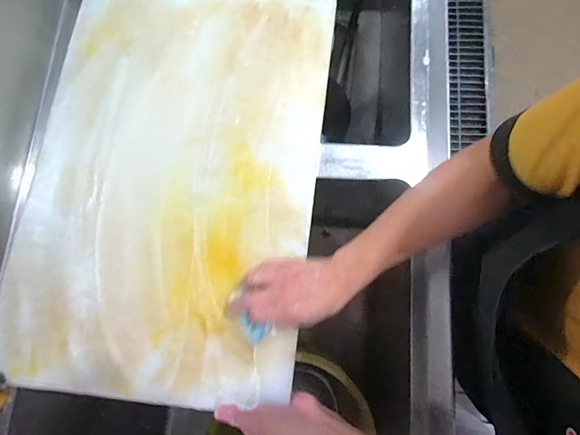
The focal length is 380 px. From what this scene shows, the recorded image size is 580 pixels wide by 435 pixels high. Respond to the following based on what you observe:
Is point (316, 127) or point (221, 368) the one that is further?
point (316, 127)

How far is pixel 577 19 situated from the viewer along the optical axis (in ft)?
4.292

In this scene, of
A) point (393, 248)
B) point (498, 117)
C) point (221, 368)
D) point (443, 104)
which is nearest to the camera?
point (393, 248)

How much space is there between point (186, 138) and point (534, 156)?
449 millimetres

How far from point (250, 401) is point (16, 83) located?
59.6 cm

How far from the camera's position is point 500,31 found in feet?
4.486

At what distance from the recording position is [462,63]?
1.300 metres

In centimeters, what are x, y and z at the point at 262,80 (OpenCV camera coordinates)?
(-3.9, -20.3, 55.4)

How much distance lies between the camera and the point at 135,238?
1.782 feet

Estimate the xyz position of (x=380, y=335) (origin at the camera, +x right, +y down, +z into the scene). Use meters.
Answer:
(0.174, 0.222, 0.728)

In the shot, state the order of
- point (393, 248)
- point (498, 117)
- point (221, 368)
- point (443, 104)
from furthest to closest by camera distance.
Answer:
point (498, 117) > point (443, 104) > point (221, 368) > point (393, 248)

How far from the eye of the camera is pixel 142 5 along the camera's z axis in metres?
0.585

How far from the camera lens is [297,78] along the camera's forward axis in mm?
549

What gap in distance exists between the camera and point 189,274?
1.724 feet

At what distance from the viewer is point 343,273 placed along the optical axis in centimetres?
44.1

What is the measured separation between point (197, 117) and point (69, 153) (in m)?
0.184

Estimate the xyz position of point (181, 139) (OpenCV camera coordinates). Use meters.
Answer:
(-0.155, -0.115, 0.564)

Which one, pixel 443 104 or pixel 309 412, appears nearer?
pixel 309 412

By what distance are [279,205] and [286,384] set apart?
0.221 meters

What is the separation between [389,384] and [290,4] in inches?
26.01

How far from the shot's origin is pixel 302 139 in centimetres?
54.6

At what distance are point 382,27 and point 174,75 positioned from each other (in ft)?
2.394

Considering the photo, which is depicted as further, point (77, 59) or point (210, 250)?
point (77, 59)
